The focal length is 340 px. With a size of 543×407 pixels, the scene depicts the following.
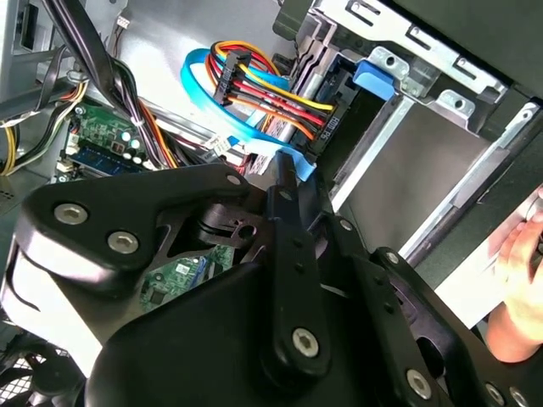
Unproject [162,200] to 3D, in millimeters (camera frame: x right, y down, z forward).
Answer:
(-28, 0, 86)

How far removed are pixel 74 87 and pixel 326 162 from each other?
213 mm

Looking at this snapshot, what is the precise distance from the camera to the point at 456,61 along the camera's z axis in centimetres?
12.3

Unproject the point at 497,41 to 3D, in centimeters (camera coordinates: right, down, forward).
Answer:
(8.0, -5.6, 11.6)

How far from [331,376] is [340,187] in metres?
0.11

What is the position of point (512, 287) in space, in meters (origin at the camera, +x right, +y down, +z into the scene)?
(0.260, 0.092, 0.357)

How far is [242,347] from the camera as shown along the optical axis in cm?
6.6

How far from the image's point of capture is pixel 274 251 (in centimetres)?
8.5

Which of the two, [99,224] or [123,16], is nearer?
[99,224]

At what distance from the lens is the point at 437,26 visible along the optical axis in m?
0.11

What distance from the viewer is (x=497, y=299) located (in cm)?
41.4

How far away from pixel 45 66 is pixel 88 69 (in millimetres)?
46

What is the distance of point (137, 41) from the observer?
0.895 ft

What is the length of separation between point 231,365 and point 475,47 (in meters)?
0.13

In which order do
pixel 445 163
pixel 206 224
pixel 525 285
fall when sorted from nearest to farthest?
1. pixel 206 224
2. pixel 445 163
3. pixel 525 285

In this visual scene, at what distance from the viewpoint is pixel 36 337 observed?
0.33 m

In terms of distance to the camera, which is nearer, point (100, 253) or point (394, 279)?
point (100, 253)

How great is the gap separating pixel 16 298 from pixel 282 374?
0.06 meters

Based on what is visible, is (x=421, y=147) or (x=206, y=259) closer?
(x=421, y=147)

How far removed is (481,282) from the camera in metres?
0.40

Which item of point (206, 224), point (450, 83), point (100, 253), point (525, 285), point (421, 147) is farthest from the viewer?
point (525, 285)

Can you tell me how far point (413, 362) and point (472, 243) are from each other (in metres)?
0.11

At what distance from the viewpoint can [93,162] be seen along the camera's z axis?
11.15 inches
